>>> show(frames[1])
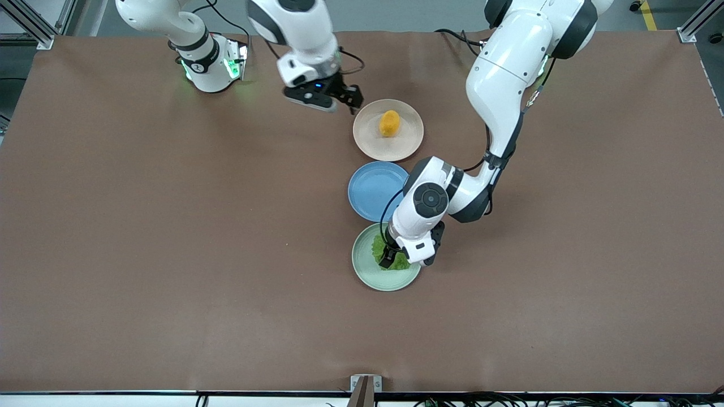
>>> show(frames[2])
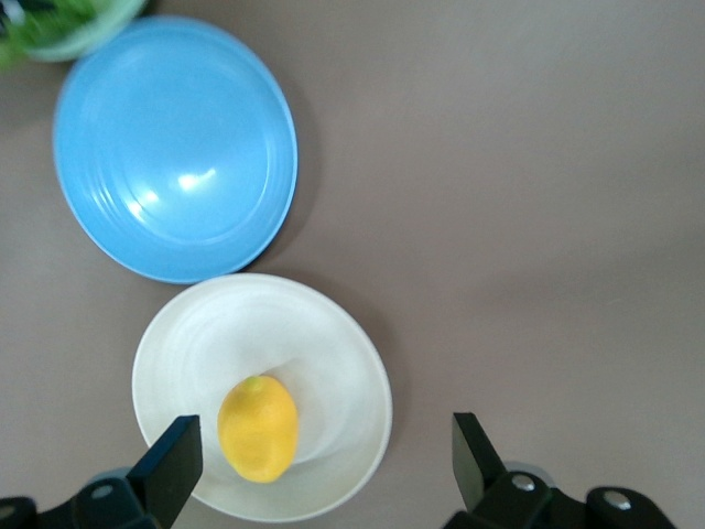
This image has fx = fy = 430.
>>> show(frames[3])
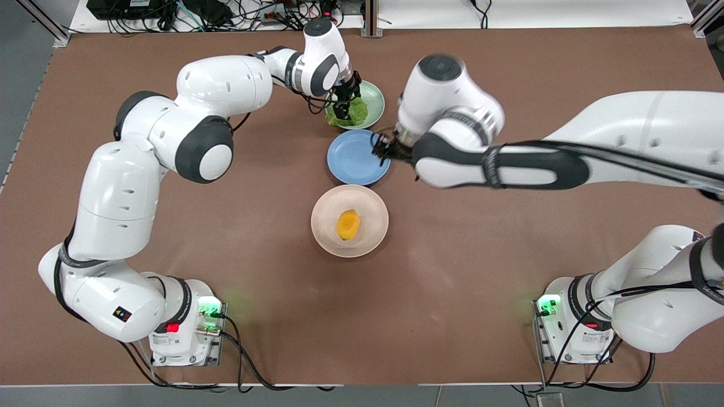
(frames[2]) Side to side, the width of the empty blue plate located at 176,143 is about 7.8in.
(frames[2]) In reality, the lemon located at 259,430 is 2.6in wide.
